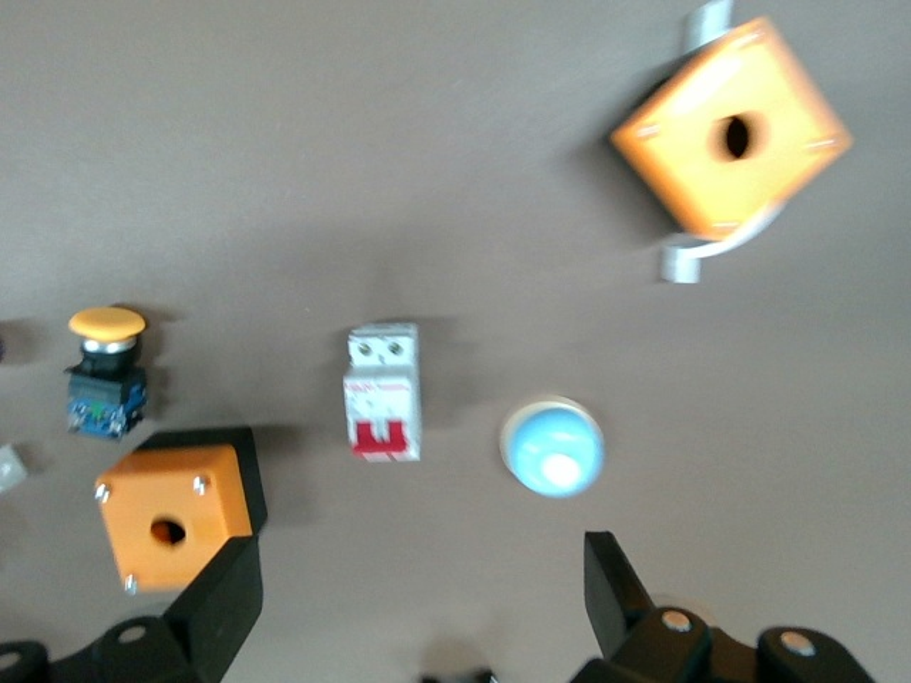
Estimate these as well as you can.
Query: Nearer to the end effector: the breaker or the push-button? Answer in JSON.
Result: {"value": "breaker"}
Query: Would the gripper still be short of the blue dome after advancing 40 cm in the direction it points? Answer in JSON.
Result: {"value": false}
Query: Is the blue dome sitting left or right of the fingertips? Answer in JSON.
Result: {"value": "right"}
